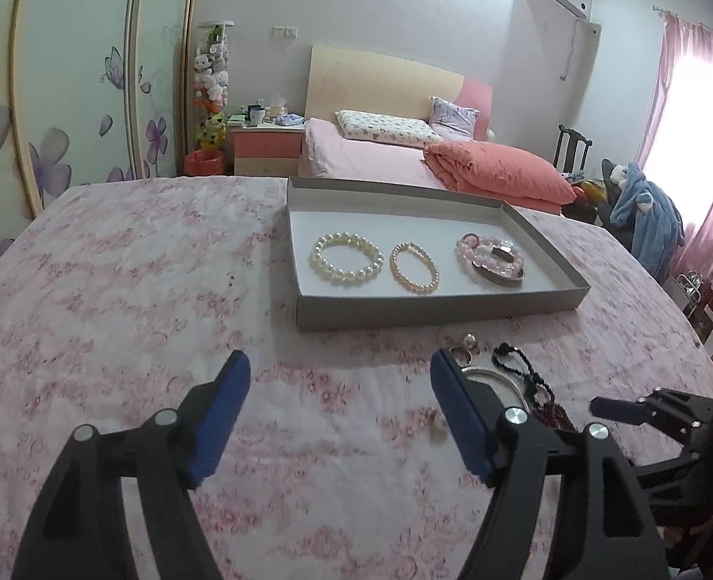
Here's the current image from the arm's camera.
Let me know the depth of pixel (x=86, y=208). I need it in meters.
Maybe 0.293 m.
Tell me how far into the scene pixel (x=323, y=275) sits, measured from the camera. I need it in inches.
Approximately 10.6 in.
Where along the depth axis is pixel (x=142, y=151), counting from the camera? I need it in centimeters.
It's roughly 117.9 cm from the lens.
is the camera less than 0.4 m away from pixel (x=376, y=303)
Yes.
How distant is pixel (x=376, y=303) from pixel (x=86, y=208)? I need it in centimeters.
approx 40.6 cm
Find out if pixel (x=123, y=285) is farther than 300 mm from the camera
No.
